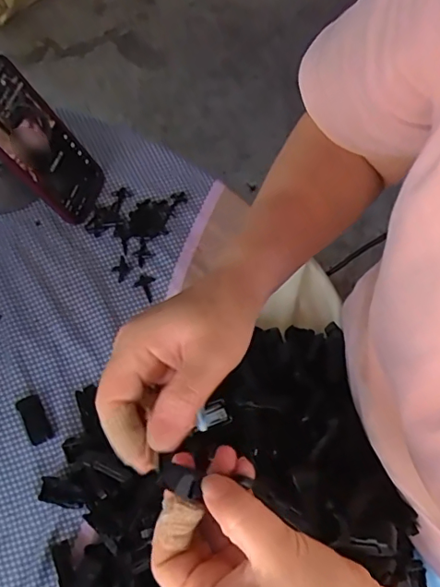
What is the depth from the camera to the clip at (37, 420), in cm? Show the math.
Edge pixels: (25, 396), (45, 442)
Actual span parallel to the image plane ≈ 4.6 cm
Apparent span = sqrt((45 - 25)^2 + (442 - 396)^2) = 50 px
Focal length ≈ 510 px
Distance from the camera = focal length * actual span / apparent span = 510 * 4.6 / 50 = 46.9 cm
